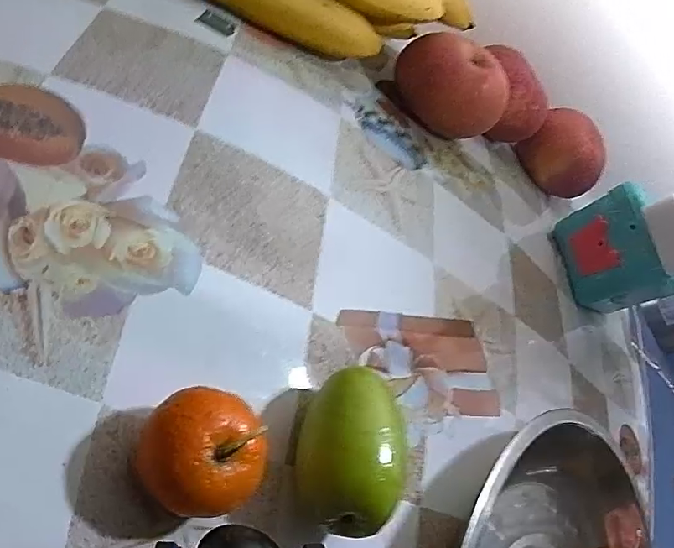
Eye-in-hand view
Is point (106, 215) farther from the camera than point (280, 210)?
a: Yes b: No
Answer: b
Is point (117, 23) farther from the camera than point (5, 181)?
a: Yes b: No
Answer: a
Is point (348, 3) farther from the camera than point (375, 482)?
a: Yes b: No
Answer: a
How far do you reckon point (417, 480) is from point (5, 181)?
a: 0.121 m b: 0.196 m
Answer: b
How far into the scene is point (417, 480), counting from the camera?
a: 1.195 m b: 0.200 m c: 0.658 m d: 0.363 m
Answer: b
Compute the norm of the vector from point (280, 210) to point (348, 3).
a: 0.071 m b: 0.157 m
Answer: b
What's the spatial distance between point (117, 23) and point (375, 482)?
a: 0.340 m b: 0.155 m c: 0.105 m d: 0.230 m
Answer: d
